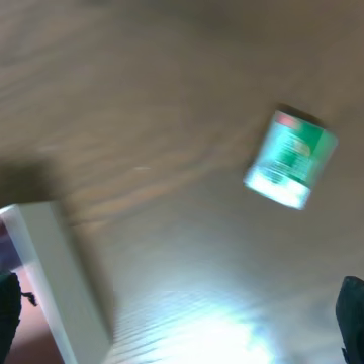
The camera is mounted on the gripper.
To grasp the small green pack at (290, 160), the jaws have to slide right.
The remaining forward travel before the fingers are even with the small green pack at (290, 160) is 24.9 cm.
